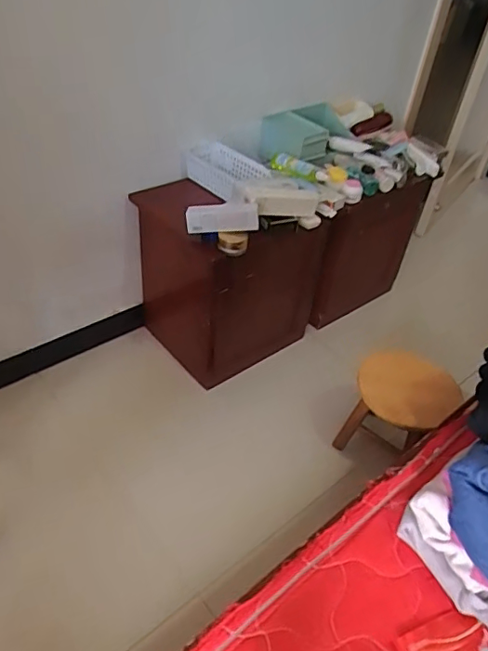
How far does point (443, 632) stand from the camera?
71.3 cm

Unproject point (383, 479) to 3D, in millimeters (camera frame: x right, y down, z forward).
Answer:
(236, 262, 887)

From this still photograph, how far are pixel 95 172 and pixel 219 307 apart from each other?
434 mm

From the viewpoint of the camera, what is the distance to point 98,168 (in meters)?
1.06

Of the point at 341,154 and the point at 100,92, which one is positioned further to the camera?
the point at 341,154

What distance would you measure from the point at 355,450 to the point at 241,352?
40.7 centimetres

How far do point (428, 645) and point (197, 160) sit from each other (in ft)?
3.87

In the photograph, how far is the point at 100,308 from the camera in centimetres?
143.3

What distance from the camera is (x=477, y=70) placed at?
5.588 ft

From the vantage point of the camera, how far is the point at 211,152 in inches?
53.78

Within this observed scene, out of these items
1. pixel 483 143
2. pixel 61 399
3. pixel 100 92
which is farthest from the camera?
pixel 483 143

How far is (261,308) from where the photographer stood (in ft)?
4.51

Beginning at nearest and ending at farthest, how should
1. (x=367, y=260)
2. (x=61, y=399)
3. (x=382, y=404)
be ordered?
(x=382, y=404) < (x=61, y=399) < (x=367, y=260)

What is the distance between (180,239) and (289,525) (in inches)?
28.63

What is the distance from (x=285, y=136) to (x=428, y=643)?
49.21 inches

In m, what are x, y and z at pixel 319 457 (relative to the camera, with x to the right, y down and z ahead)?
(0.198, 0.346, 1.374)

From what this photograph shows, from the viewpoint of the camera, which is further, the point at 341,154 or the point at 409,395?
the point at 341,154

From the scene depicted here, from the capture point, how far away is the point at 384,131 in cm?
157.9

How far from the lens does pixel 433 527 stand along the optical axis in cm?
76.9

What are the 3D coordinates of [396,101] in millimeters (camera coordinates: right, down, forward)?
(500, -734, 1720)

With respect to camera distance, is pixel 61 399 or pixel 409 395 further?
pixel 61 399

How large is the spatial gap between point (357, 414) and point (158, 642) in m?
0.65

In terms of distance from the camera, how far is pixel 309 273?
4.479 feet
